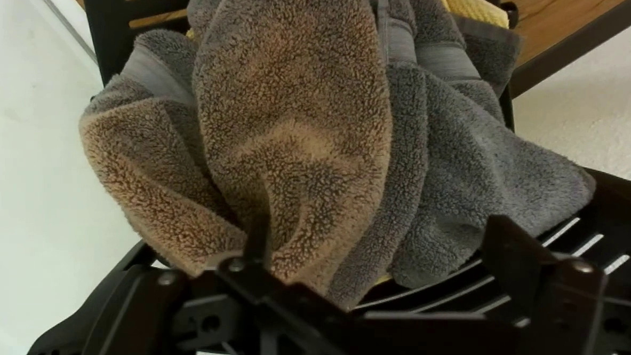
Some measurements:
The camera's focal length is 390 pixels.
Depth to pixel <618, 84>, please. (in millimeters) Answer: 741 millimeters from the camera.
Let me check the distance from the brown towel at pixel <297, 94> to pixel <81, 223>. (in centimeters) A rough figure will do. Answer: Estimated: 96 centimeters.
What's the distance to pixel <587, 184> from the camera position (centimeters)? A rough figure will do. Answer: 34 centimeters from the camera.
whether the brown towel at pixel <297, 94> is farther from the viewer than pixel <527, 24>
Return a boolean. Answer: False
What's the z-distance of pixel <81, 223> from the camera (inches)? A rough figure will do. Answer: Looks like 40 inches.
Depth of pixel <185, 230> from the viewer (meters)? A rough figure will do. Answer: 0.24 meters.
